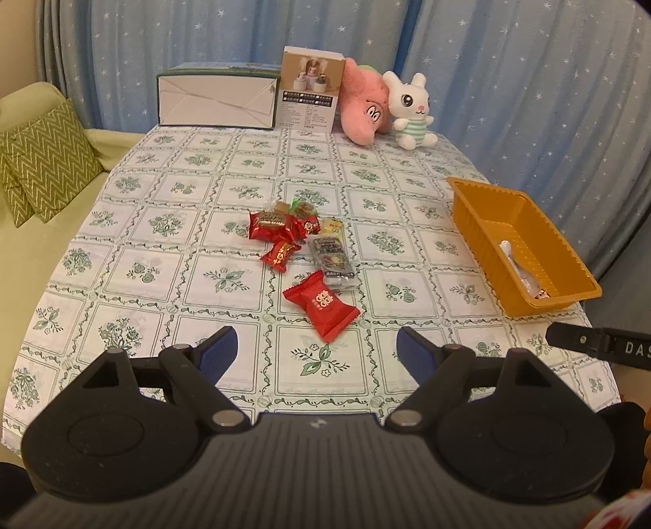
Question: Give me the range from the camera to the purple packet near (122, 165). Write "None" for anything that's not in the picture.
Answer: None

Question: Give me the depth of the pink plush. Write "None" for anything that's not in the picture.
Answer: Depth: 632 millimetres.

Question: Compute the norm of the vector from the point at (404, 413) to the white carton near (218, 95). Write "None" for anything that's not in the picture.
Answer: The distance is about 677 millimetres.

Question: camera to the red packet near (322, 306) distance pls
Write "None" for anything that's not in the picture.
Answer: Around 297 millimetres.

